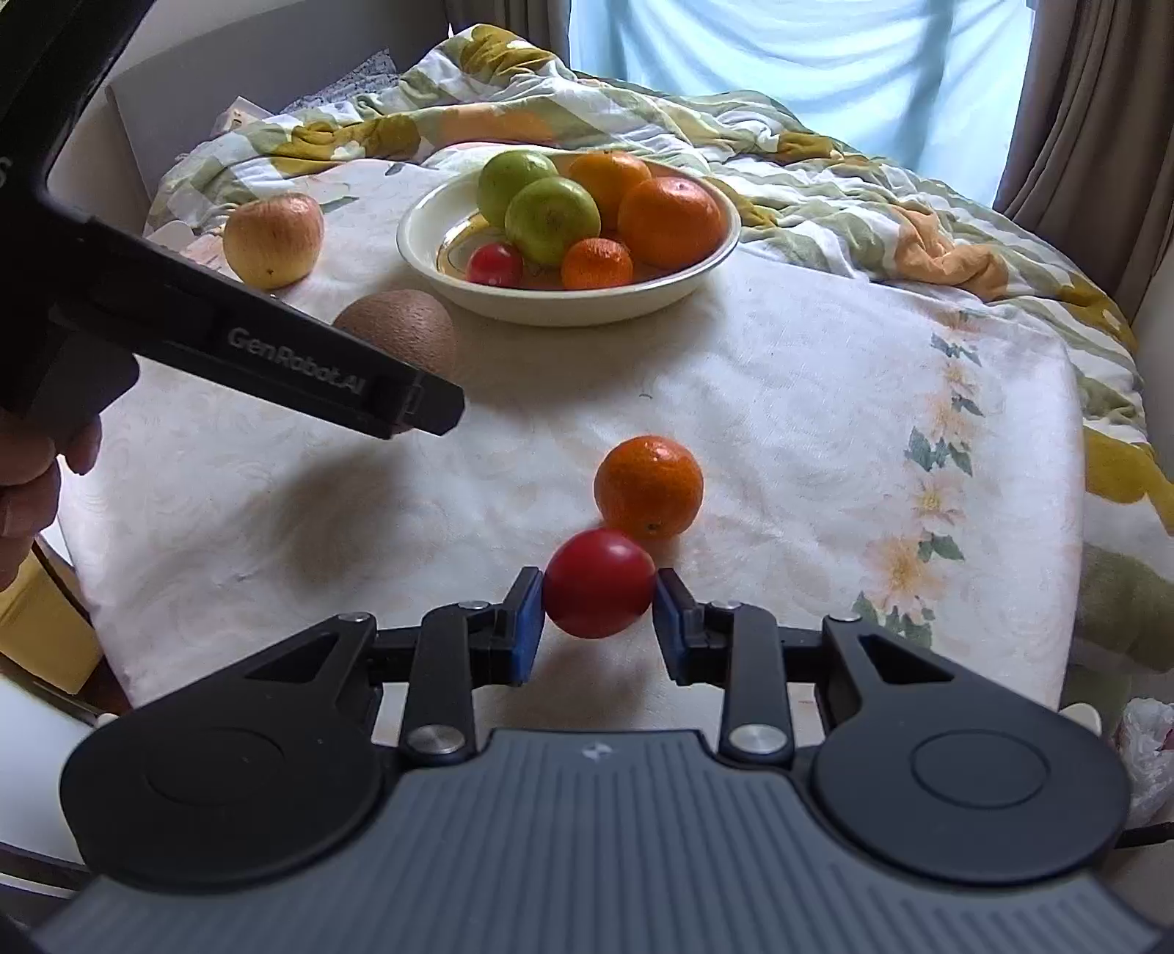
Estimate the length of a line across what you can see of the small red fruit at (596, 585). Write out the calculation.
True size ≈ 2.9 cm
Edge pixels: (557, 625), (638, 544)
Apparent size = √((638 - 557)² + (625 - 544)²) = 115 px
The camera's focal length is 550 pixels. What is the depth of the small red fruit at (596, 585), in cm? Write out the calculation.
Distance from the camera = focal length · true size / apparent size = 550 · 2.9 / 115 = 13.9 cm
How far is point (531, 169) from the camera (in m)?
0.30
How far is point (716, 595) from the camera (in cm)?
18.1
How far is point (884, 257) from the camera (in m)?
0.65
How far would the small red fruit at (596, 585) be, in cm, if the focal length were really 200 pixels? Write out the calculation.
Distance from the camera = focal length · true size / apparent size = 200 · 2.9 / 115 = 5.0 cm
